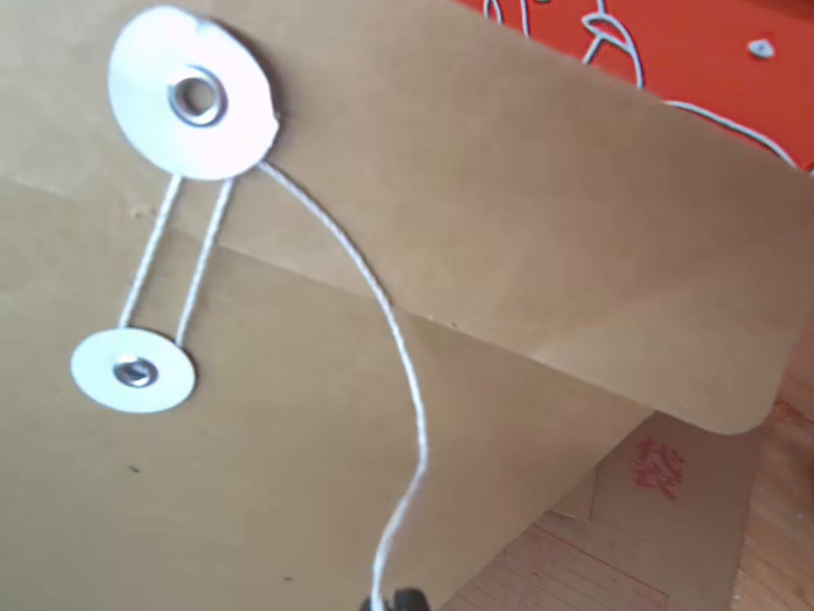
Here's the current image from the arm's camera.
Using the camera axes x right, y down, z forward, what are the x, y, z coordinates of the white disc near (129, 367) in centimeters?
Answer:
(-5.1, 1.3, 11.4)
